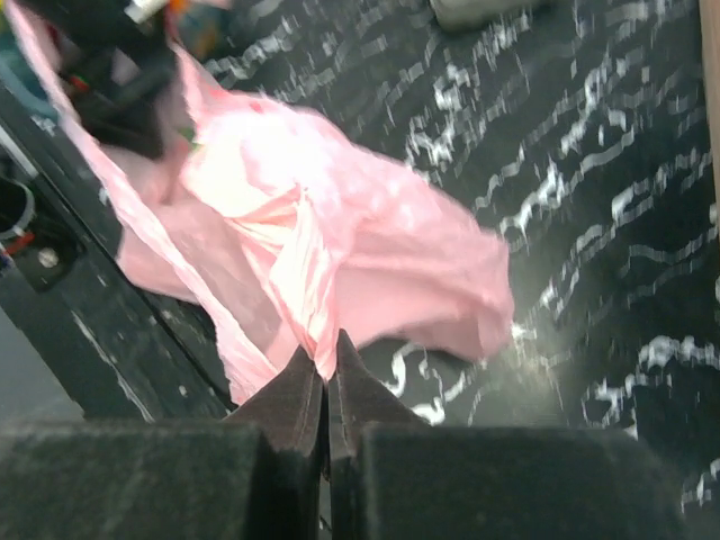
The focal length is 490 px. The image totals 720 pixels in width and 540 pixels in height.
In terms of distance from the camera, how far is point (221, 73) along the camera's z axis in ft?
1.705

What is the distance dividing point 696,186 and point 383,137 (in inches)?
10.64

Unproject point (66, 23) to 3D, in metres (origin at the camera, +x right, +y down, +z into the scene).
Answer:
(-0.191, -0.161, 0.306)

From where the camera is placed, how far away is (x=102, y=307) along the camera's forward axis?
48.7 centimetres

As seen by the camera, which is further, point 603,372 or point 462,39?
point 462,39

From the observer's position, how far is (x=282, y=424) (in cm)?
7.7

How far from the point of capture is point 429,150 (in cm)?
46.4

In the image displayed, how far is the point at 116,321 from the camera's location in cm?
48.2

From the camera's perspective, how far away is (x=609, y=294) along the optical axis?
412 millimetres

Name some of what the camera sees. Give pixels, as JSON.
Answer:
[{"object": "plastic bag", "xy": [350, 249]}]

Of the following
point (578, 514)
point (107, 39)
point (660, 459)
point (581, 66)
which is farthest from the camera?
point (581, 66)

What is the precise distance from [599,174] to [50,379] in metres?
0.561

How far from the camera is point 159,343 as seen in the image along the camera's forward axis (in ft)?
1.541

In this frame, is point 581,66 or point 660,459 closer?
point 660,459

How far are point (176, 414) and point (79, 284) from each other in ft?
0.587

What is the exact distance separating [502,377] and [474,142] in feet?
0.699

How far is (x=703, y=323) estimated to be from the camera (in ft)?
1.302

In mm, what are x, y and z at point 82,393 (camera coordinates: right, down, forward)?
(-277, 123, 468)
